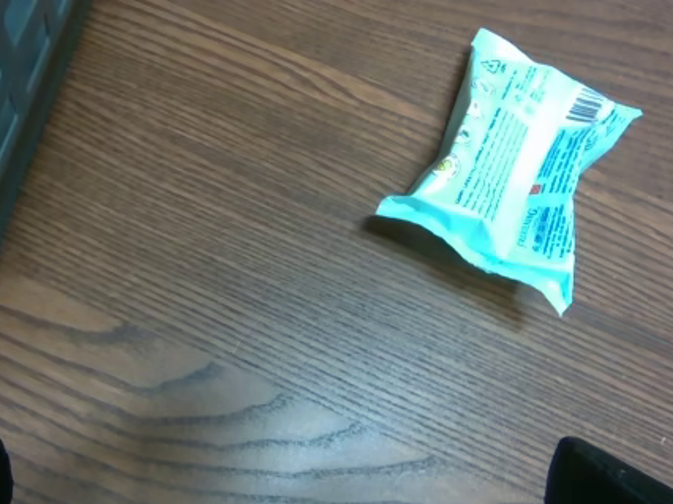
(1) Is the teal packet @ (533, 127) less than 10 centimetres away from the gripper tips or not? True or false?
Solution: False.
